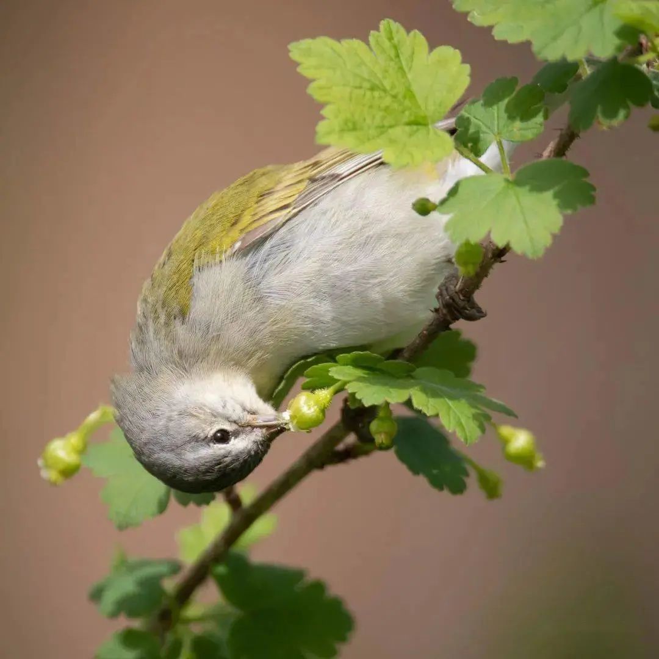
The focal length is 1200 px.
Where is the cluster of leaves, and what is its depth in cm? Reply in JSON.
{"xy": [413, 388], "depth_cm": 21.0}
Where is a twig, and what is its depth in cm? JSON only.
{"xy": [329, 437], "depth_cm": 26.1}
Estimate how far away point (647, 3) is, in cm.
18.4
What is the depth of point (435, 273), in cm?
29.8
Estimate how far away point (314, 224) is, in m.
0.31
